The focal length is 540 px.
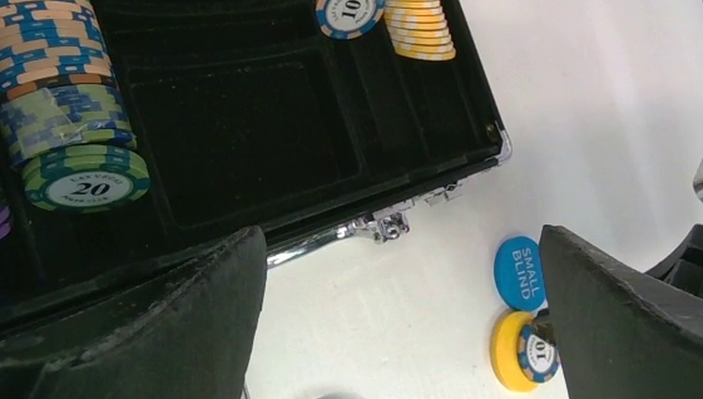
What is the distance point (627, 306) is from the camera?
0.288 ft

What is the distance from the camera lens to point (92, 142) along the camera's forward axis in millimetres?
193

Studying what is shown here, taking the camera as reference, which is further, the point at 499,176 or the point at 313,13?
the point at 499,176

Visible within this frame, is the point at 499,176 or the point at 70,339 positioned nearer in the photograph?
the point at 70,339

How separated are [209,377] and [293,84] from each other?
19.4cm

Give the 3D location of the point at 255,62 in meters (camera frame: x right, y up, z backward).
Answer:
(-0.046, 0.067, -0.264)

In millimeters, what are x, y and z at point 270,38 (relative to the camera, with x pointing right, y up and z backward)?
(-40, 81, -273)

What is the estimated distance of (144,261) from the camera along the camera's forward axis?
0.202 m

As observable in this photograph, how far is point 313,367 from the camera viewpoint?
27.1 cm

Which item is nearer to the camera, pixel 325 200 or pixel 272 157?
pixel 325 200

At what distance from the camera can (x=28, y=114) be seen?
18.7 centimetres

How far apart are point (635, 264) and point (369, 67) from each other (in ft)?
0.967

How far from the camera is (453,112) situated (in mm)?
318

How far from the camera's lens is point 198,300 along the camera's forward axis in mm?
106

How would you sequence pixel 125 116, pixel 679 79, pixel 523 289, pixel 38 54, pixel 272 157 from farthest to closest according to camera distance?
pixel 679 79 → pixel 523 289 → pixel 272 157 → pixel 125 116 → pixel 38 54

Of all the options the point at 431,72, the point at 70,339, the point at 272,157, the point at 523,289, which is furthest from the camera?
the point at 523,289

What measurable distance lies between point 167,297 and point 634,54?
1.753 ft

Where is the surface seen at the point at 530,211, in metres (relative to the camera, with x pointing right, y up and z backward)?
(0.129, -0.008, -0.375)

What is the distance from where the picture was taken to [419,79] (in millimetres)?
309

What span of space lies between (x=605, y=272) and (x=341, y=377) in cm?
19.9

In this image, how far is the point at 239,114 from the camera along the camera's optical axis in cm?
26.4

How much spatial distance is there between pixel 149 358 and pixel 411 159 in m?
0.223

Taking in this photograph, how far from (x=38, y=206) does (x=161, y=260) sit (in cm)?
4.7
